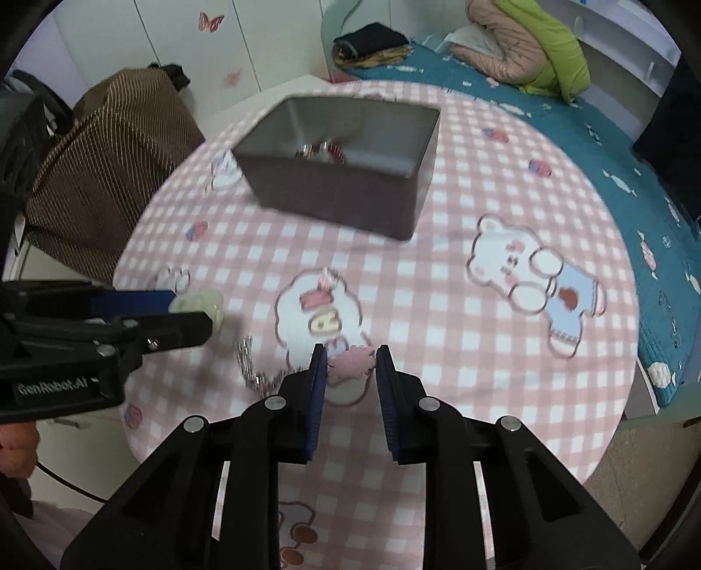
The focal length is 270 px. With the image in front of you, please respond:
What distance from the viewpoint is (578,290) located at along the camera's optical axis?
15.9 cm

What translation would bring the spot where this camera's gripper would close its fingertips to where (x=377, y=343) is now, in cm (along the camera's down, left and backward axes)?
(0.0, -1.6, -3.9)

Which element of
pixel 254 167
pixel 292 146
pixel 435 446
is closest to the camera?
pixel 435 446

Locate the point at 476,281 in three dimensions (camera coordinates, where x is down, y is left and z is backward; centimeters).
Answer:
(-0.3, -8.9, -17.7)

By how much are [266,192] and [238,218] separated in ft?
0.149

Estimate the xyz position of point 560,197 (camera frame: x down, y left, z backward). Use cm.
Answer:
(-8.7, -20.9, -19.8)

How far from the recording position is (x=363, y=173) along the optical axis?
0.492 feet

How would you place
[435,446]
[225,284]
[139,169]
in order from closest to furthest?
[435,446] < [225,284] < [139,169]

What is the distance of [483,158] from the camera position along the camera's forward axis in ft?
0.752

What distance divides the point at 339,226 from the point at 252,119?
258 millimetres

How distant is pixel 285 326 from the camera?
181 mm

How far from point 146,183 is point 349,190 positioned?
1.978ft

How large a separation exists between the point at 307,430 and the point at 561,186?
30.7 cm

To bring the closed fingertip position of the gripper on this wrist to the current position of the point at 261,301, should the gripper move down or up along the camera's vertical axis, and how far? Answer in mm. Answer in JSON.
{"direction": "up", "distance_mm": 25}

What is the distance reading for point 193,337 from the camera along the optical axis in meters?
0.113

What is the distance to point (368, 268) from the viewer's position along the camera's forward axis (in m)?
0.192

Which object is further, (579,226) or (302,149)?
(302,149)

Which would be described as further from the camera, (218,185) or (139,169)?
(139,169)

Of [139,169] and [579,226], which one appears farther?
[139,169]

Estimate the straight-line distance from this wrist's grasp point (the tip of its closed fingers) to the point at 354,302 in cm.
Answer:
5.9

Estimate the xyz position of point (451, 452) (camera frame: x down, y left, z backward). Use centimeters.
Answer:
(4.3, -2.6, -5.6)

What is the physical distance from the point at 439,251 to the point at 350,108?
146mm

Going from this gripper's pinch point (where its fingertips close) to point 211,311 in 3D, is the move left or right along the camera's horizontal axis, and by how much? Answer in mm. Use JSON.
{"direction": "left", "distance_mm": 77}

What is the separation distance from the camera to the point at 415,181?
144 millimetres

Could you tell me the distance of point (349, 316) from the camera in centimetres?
17.8

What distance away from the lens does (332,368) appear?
165 millimetres

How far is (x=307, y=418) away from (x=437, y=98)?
385 mm
